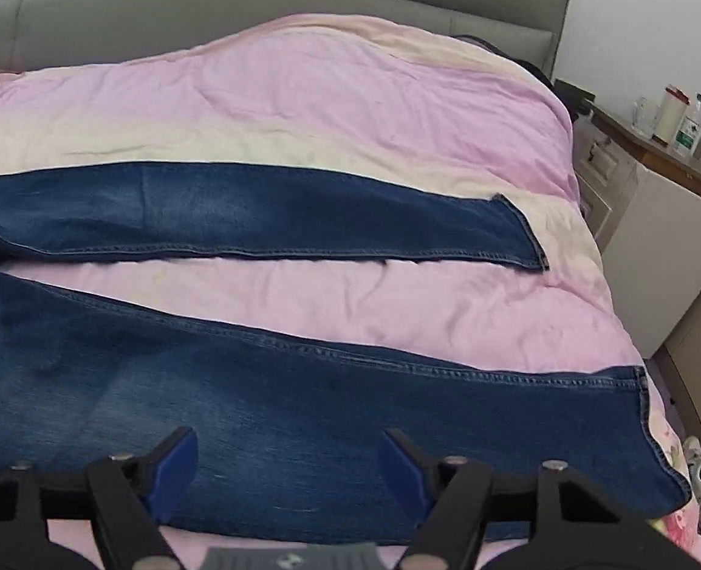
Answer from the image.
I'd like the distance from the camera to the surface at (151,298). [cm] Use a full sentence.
The surface at (151,298) sits 44.0 centimetres from the camera.

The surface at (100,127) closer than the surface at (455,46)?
yep

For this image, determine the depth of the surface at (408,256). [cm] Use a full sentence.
The camera's distance to the surface at (408,256) comes out to 56.4 centimetres.

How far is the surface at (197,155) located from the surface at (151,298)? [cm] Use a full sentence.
The surface at (151,298) lies at a distance from the surface at (197,155) of about 30.7 centimetres.

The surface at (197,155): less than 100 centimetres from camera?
yep

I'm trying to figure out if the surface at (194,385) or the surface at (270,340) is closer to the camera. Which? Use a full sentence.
Comparing how far the surface at (194,385) and the surface at (270,340) are from the camera, the nearer is the surface at (194,385).

